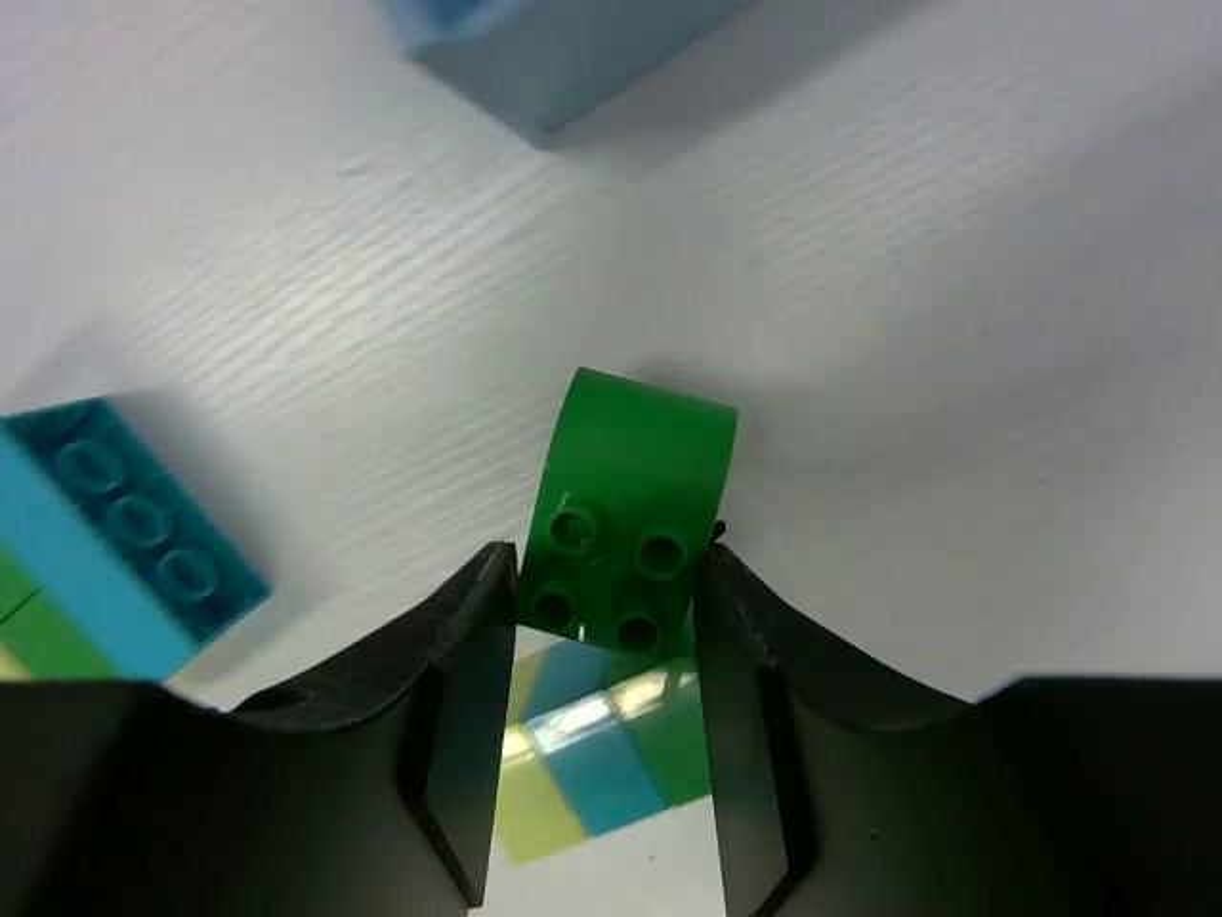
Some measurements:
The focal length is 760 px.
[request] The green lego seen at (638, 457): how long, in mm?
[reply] 48mm
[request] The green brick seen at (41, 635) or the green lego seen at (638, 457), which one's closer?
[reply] the green lego
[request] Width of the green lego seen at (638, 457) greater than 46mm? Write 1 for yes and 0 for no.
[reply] 0
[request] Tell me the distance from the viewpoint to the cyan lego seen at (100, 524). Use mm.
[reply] 158mm
